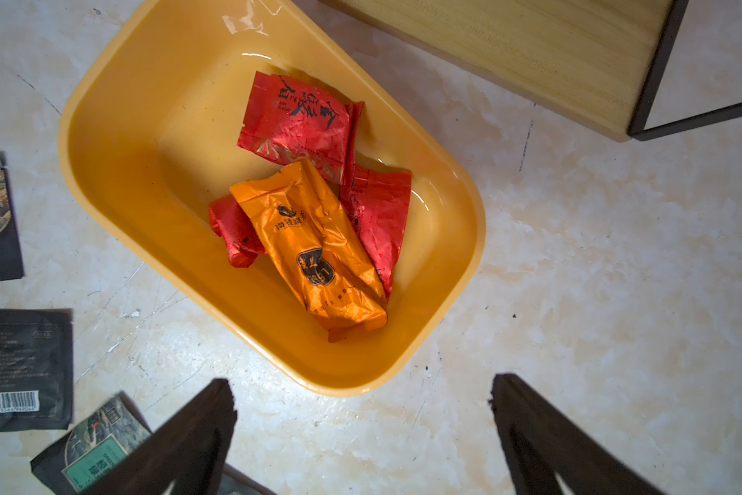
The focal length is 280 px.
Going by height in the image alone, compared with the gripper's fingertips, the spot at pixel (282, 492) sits lower.
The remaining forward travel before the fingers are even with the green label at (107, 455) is 0.071 m.
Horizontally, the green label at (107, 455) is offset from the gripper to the left.
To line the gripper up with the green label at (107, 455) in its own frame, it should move 0.210 m to the left and 0.166 m down.
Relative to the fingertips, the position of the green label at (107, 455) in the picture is lower.
